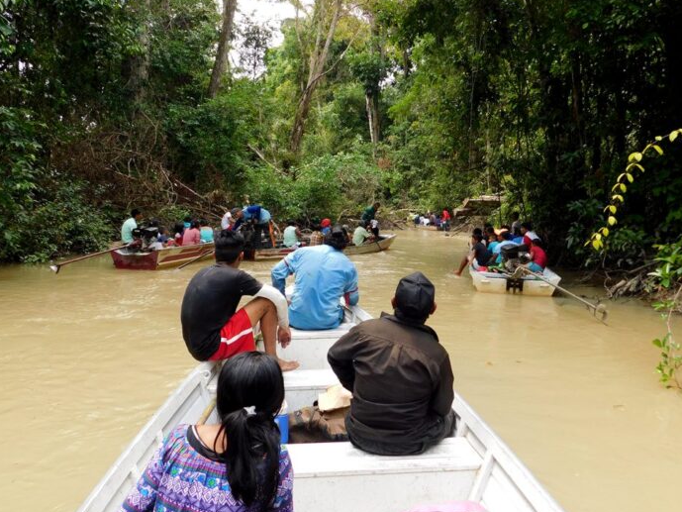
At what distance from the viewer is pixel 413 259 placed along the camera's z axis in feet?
45.8

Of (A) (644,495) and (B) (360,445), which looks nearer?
(B) (360,445)

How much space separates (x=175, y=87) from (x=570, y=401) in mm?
16494

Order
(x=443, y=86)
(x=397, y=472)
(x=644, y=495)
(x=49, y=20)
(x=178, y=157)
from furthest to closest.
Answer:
(x=178, y=157)
(x=443, y=86)
(x=49, y=20)
(x=644, y=495)
(x=397, y=472)

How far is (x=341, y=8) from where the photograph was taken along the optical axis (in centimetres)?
2221

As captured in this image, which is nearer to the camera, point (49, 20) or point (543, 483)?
point (543, 483)

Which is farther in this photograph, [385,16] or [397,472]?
[385,16]

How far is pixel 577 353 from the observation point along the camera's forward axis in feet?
19.4

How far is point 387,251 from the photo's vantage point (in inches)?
617

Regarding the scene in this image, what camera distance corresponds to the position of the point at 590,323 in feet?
23.4

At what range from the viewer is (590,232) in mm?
9302

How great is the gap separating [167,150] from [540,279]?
12.0 m

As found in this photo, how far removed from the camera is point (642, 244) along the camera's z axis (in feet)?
27.5

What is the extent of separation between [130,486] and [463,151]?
11831 millimetres

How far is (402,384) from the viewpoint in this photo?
94.3 inches

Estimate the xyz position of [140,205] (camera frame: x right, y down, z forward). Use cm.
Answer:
(-570, -143, 1469)

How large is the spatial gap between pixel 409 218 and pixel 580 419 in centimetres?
2323

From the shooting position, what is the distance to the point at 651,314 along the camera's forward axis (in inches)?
298

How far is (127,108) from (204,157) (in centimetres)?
258

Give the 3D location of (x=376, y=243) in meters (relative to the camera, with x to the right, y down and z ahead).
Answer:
(1.02, -0.36, 14.73)

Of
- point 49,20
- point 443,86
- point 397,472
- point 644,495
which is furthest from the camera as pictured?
point 443,86

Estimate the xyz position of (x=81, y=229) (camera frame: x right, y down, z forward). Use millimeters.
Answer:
(-6157, -633, 12302)

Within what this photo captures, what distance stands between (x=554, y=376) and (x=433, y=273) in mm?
6334
